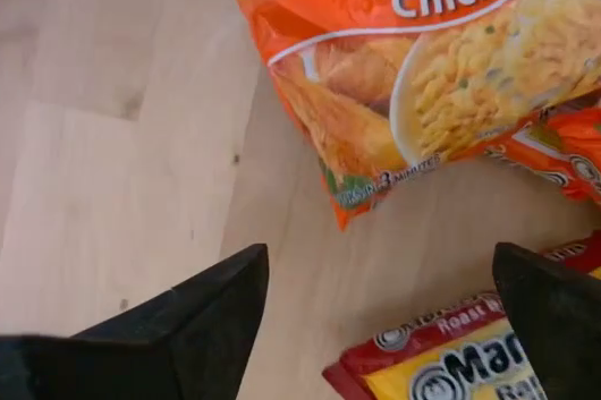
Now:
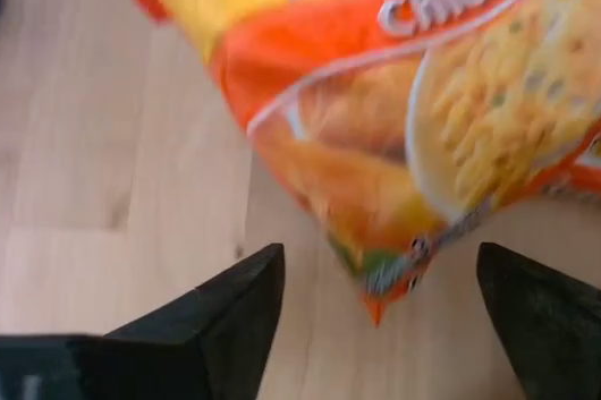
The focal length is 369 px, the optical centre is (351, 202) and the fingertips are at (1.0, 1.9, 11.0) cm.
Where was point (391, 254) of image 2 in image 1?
[363, 180]
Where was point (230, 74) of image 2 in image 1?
[262, 15]
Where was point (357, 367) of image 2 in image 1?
[320, 259]
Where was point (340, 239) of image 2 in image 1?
[328, 163]
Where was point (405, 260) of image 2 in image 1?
[373, 185]
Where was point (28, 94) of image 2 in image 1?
out of view
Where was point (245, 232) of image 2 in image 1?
[243, 146]
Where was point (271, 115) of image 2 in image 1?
[290, 56]
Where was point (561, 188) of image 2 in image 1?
[499, 156]
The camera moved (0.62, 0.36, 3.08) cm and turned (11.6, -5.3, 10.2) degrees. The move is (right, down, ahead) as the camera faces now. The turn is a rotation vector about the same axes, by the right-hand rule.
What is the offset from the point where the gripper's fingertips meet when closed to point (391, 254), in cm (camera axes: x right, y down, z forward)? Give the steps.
In image 1: (363, 180)
Lens distortion: small
Without the rotation = (363, 180) rotated by (-11.6, 5.3, -10.2) degrees = (400, 250)
Disparity in x = 400 - 391 = 9 px, too small to triangulate
Depth ≈ 8.9 cm
Right of the camera = (x - centre x) × depth / focal length = (391 - 351) × 8.9 / 369 = 1.0 cm
Down from the camera = (y - centre y) × depth / focal length = (254 - 202) × 8.9 / 369 = 1.3 cm
From the fingertips = (right, down, depth) - fingertips = (1.0, 1.3, 8.9) - (1.0, 1.9, 11.0) = (0.0, -0.6, -2.1) cm
Between the fingers? maybe
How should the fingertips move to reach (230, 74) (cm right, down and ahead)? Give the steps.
In image 1: (262, 15)
Lens distortion: small
Without the rotation = (262, 15) rotated by (-11.6, 5.3, -10.2) degrees = (280, 117)
Disparity in x = 280 - 230 = 50 px
Pixels from centre = 280 - 351 = -71 px
Depth = (focal length × move right - pixels from centre × move ahead) / disparity = (369 × 0.62 - (-71) × 3.08) / 50 = (228.78 - (-218.68)) / 50 = 447.46 / 50 = 8.9 cm
Right of the camera = (x - centre x) × depth / focal length = (230 - 351) × 8.9 / 369 = -2.9 cm
Down from the camera = (y - centre y) × depth / focal length = (74 - 202) × 8.9 / 369 = -3.1 cm
From the fingertips = (right, down, depth) - fingertips = (-2.9, -3.1, 8.9) - (1.0, 1.9, 11.0) = (-3.9, -5.0, -2.1) cm
Between the fingers? no
